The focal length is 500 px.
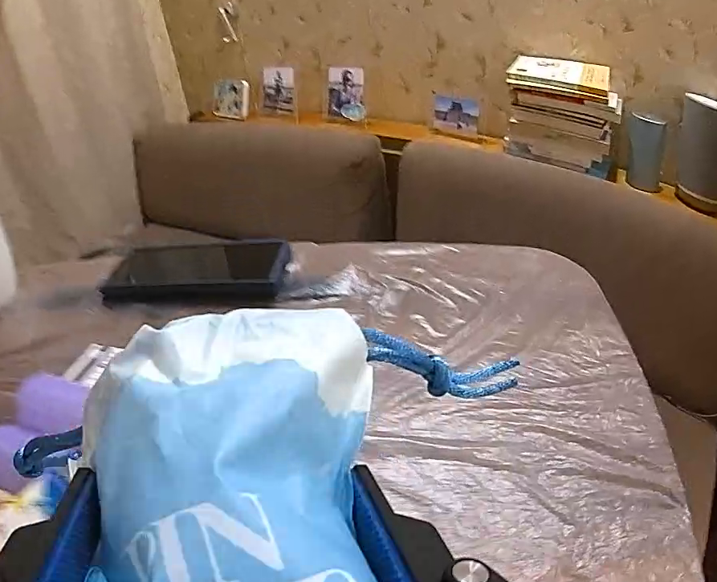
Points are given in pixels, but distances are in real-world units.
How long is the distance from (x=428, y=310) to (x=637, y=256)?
0.73 metres

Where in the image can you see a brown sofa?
[664,282]

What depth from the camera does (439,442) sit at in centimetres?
23.5

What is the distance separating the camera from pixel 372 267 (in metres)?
0.38

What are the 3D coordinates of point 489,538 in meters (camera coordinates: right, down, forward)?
(0.062, 0.101, 0.189)

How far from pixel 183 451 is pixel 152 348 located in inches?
1.07

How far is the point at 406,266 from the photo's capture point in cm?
37.6

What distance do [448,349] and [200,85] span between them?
5.437 ft

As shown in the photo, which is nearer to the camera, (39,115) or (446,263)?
(446,263)

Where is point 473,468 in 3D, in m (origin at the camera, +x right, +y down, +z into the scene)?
(0.058, 0.081, 0.221)

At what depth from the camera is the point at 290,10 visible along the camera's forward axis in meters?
1.31

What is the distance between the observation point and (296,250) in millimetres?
410

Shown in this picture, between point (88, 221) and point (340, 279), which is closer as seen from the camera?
point (340, 279)

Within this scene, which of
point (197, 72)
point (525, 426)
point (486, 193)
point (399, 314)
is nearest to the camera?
point (525, 426)

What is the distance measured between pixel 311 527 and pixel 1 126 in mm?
1520

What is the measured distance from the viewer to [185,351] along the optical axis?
0.10 metres

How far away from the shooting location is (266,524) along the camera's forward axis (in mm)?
80

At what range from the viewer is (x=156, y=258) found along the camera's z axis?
1.299 feet
